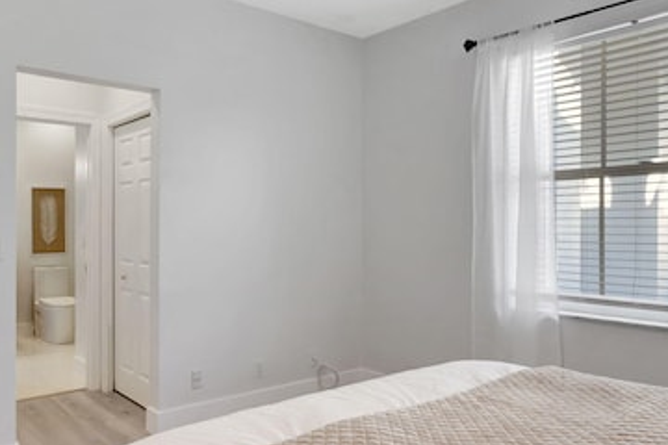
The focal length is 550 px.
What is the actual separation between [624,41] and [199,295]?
2.71m

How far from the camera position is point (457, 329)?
3.73 metres

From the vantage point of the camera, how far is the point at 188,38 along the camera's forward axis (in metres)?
3.27

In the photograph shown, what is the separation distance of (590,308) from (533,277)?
33cm

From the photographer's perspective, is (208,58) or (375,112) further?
(375,112)

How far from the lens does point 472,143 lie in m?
3.65

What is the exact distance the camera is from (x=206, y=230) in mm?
3388

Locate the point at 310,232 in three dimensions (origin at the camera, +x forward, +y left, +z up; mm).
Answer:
(3995, 188, -75)

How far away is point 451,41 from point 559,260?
1547 mm

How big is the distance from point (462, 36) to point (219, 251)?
209cm

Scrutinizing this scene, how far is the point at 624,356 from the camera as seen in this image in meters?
3.11

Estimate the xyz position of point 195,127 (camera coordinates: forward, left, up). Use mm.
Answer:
(3321, 864, 592)

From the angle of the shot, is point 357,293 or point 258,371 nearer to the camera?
point 258,371

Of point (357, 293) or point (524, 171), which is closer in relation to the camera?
point (524, 171)

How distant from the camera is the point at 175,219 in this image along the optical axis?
3.23 meters

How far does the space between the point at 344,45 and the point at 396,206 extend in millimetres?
1272

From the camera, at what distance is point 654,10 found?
120 inches

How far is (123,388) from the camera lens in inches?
149

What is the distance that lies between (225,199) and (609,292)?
2.22 meters

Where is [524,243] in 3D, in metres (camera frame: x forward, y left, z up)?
(3.33, -1.03, -0.12)

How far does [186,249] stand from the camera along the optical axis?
328cm
